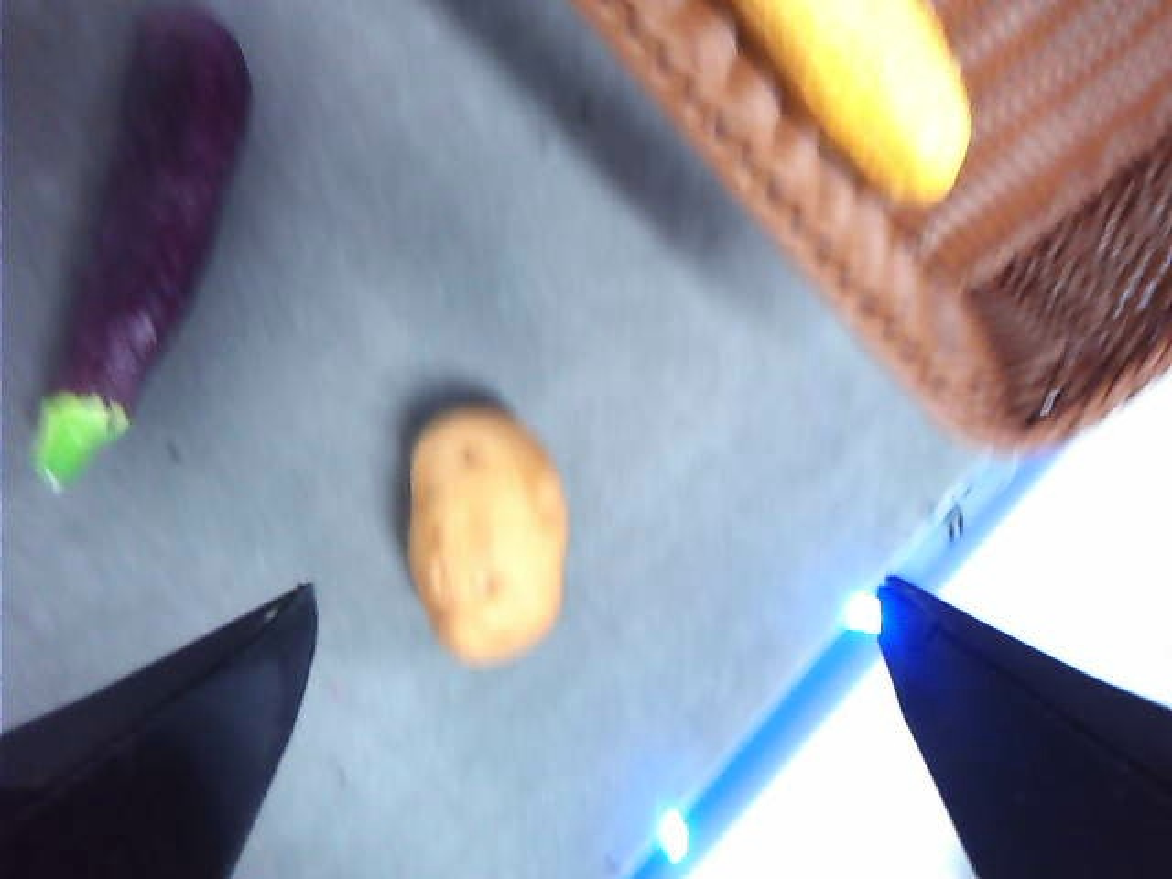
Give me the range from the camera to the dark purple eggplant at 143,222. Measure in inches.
11.2 in
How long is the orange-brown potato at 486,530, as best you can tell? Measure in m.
0.094 m
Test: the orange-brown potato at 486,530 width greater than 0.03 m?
Yep
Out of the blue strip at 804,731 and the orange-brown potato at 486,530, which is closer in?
The orange-brown potato
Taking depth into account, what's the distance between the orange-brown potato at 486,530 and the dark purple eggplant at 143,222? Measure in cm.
15.7 cm
